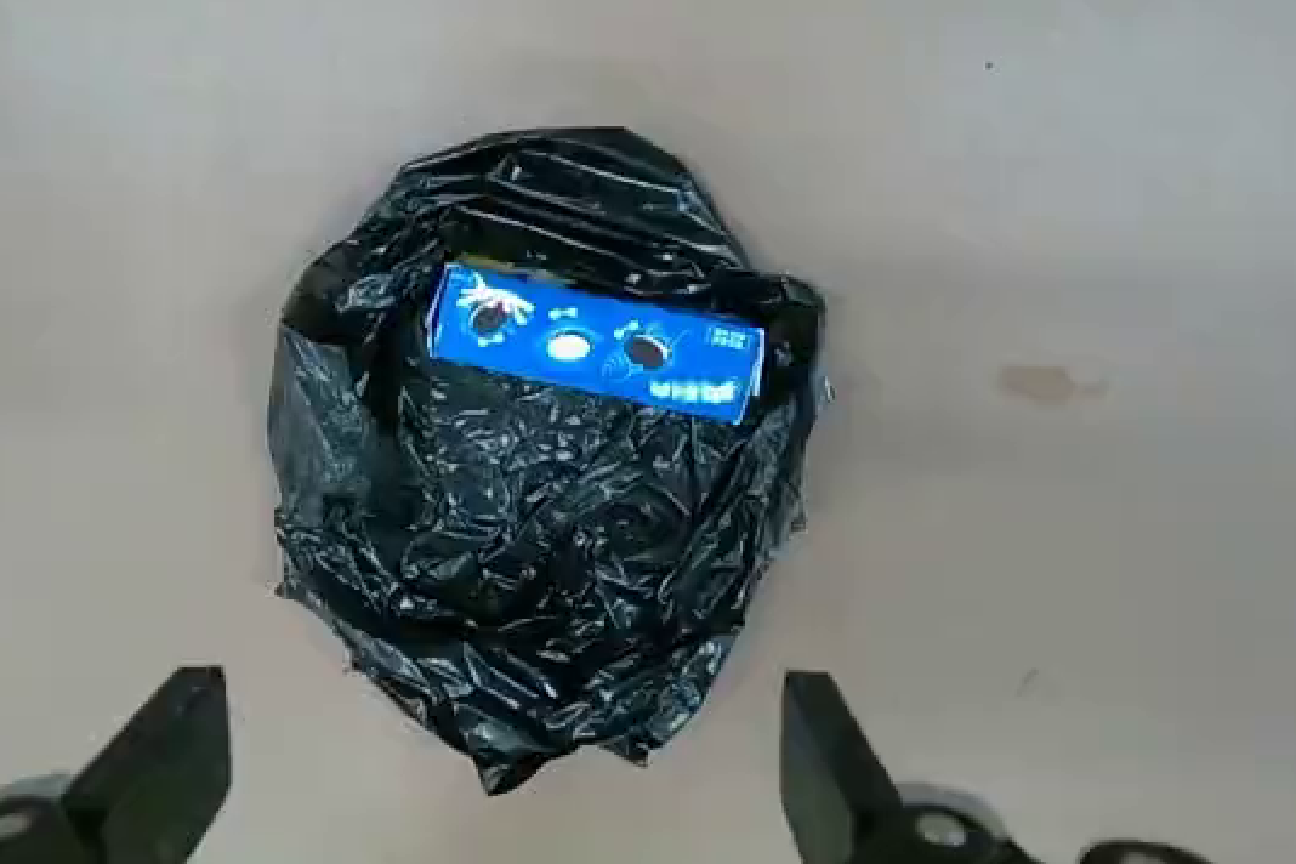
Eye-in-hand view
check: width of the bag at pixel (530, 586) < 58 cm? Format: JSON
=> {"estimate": true}
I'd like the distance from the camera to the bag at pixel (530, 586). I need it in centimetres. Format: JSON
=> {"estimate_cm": 60.0}
